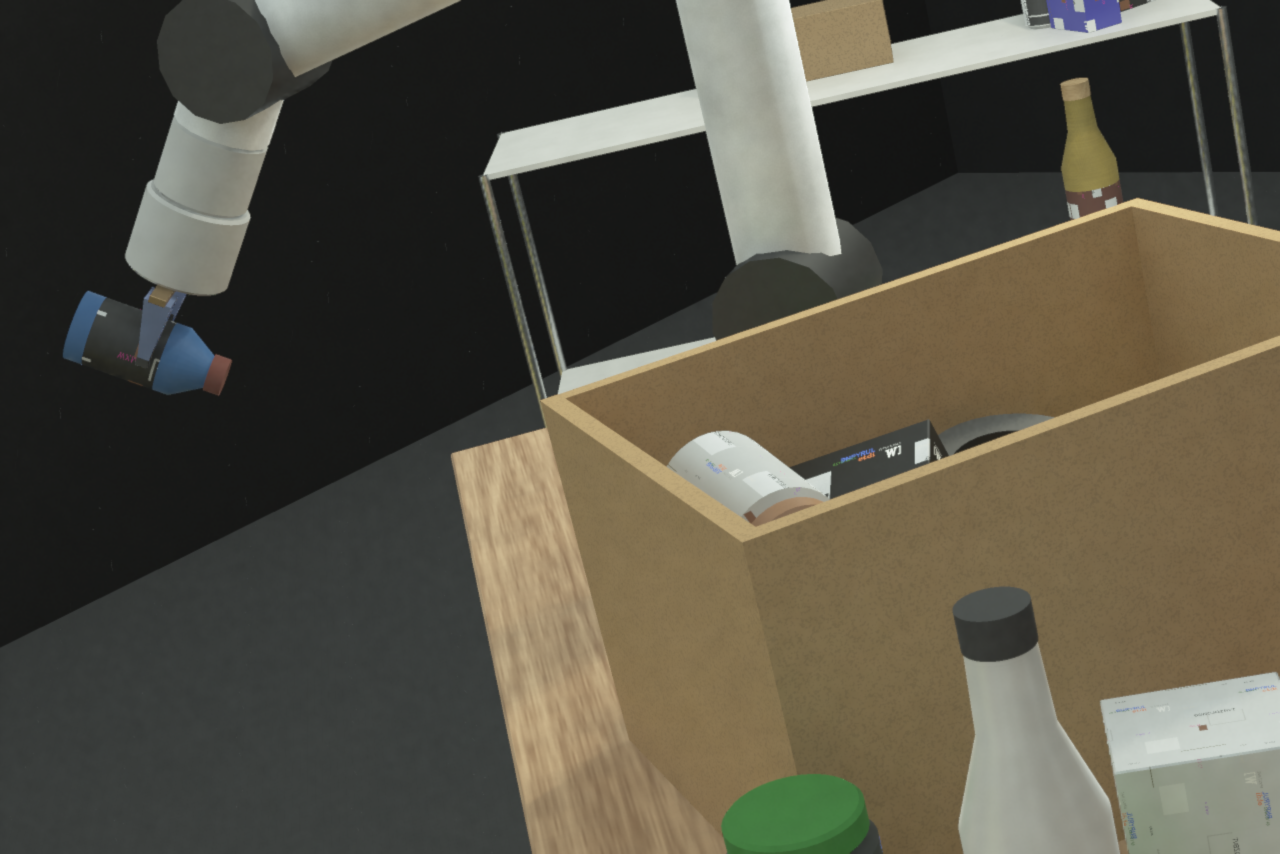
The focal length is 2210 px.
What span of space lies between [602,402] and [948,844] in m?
0.34

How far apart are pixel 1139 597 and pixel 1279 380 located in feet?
0.41

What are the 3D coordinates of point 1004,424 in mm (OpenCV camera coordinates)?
(215, -1, 1304)

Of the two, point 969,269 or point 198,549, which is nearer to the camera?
point 969,269

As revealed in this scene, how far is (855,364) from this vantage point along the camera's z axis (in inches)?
51.64

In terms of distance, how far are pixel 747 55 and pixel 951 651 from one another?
544 millimetres

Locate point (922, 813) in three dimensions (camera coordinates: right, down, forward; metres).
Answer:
(0.134, 0.184, 1.052)

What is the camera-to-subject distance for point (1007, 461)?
1.02 metres

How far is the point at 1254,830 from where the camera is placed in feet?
3.08

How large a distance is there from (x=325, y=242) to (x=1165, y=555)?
3.45 meters

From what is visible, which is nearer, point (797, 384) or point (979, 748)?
point (979, 748)

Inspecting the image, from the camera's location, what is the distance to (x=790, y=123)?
1.47 meters

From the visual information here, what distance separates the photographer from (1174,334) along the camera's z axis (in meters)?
1.35

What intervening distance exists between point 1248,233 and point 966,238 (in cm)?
383.3

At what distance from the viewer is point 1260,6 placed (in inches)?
190.08

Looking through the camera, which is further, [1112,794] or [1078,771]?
[1112,794]

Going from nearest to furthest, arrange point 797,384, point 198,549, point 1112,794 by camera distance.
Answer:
point 1112,794 < point 797,384 < point 198,549

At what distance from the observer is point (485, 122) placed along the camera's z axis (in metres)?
4.62

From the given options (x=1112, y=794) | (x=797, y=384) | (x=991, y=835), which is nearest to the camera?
(x=991, y=835)

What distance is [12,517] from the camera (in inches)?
156.66

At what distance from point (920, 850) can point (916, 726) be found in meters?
0.06

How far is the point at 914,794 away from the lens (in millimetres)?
1048

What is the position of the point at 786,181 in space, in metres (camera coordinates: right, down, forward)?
(0.098, -0.164, 1.476)
